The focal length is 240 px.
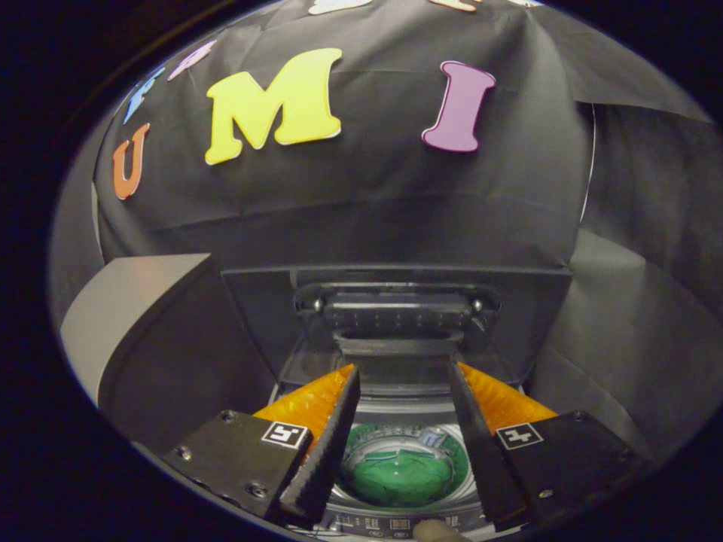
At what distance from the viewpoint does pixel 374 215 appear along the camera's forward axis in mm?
575

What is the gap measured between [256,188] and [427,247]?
0.48 meters

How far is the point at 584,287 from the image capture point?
1.305ft

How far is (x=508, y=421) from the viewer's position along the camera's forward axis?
6.5 cm

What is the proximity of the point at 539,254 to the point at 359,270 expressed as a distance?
20.84 inches

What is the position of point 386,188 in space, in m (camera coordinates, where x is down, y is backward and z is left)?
(-0.219, -0.532, -0.052)

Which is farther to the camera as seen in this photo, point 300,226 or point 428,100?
point 300,226

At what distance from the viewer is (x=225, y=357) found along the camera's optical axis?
29.0 centimetres

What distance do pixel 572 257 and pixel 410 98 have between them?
590 millimetres

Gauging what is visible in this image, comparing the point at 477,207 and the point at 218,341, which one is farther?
the point at 477,207

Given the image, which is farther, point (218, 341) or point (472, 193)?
point (472, 193)

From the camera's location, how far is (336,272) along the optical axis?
202mm

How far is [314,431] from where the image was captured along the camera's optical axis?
0.247ft

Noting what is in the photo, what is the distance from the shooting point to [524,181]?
0.44 m

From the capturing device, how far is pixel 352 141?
465mm

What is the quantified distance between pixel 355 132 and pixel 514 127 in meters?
0.38

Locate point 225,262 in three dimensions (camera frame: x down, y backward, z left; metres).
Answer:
(-0.031, -0.656, 0.422)
